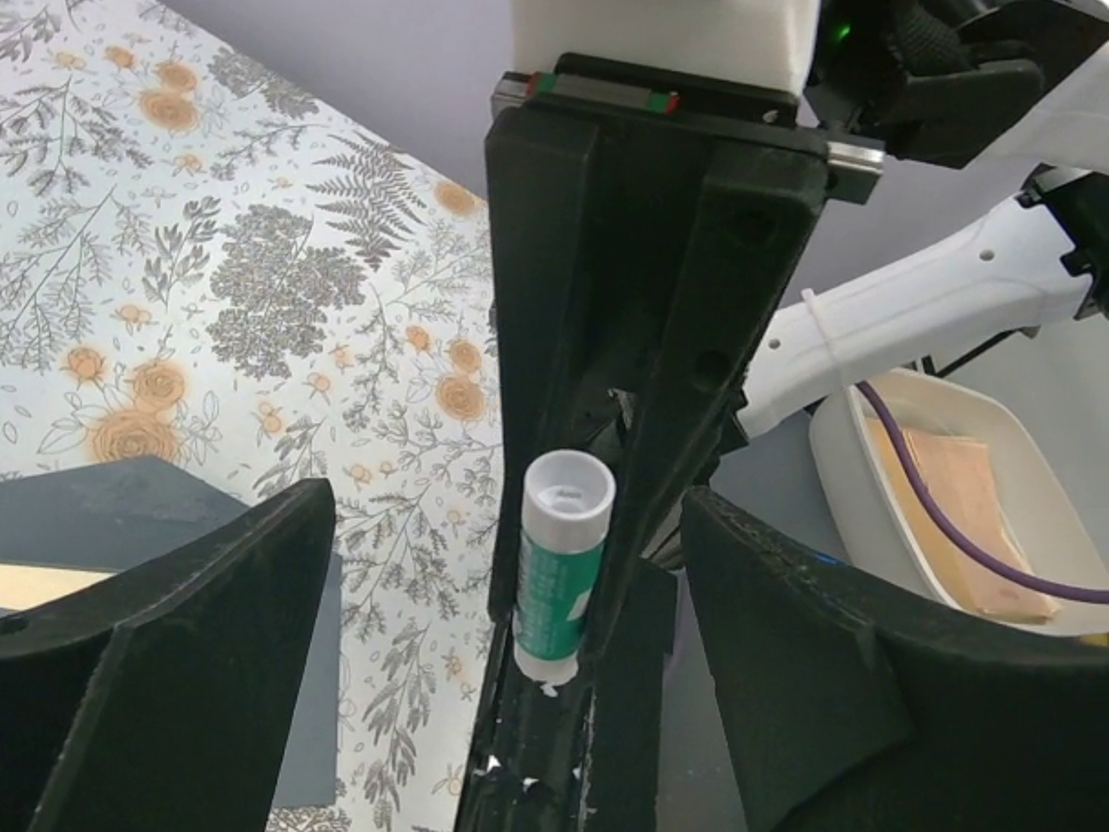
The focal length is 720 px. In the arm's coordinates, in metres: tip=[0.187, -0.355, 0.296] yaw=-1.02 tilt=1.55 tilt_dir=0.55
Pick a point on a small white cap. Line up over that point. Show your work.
Small white cap: at (568, 500)
Spot straight below the gripper: (220, 760)
Offset right in the picture ≈ 0.013 m
Offset up in the picture ≈ 0.000 m
Picture right, in the arm's axes = (cos(yaw), sin(yaw)) = (cos(-1.02), sin(-1.02)) = (0.523, -0.852)
Picture up, in the arm's axes = (-sin(yaw), cos(yaw)) = (0.852, 0.523)
Move = offset right · picture right + offset up · picture up = 0.013 · (0.523, -0.852) + 0.000 · (0.852, 0.523) = (0.007, -0.011) m
Target = tip + move = (0.187, -0.355) + (0.007, -0.011) = (0.194, -0.366) m
Distance to move = √(0.007² + (-0.011)²) = 0.013 m
Lined up already (within 0.02 m)? 0.013 < 0.02, so yes
